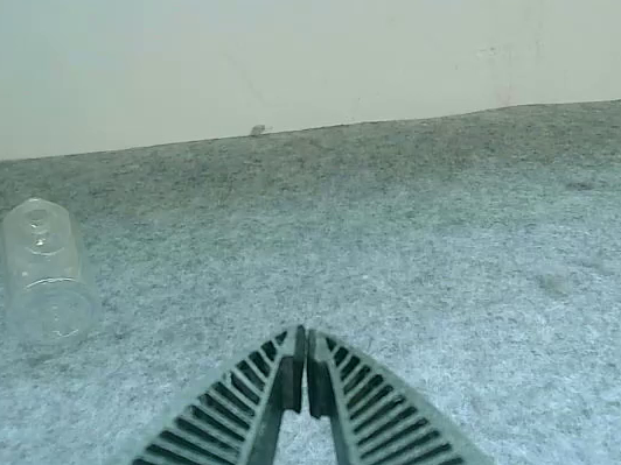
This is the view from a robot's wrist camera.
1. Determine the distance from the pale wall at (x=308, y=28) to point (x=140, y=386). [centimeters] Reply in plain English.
The real-world distance between the pale wall at (x=308, y=28) and point (x=140, y=386) is approximately 27.7 cm.
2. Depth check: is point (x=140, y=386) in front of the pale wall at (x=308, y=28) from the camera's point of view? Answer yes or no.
Yes
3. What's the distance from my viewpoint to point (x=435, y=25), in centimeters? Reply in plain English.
The estimated depth of point (x=435, y=25) from the camera is 39.9 cm.
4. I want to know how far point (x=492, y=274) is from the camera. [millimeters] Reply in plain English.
The camera sees point (x=492, y=274) at a depth of 287 mm.
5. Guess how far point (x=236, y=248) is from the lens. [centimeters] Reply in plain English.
The depth of point (x=236, y=248) is 32.4 cm.
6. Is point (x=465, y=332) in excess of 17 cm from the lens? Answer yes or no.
Yes
